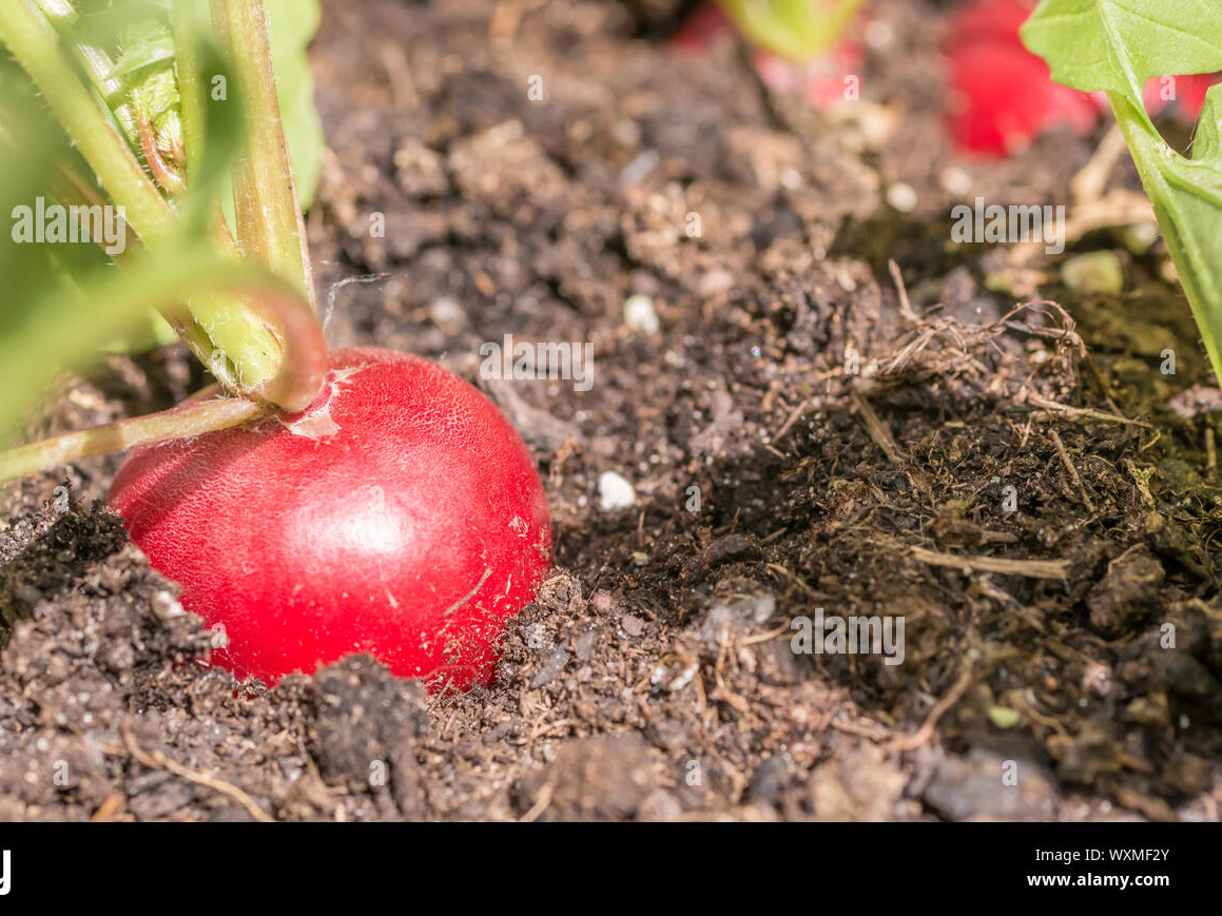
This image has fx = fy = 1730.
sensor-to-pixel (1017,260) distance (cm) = 16
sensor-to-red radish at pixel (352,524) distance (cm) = 12
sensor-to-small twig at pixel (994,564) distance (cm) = 12
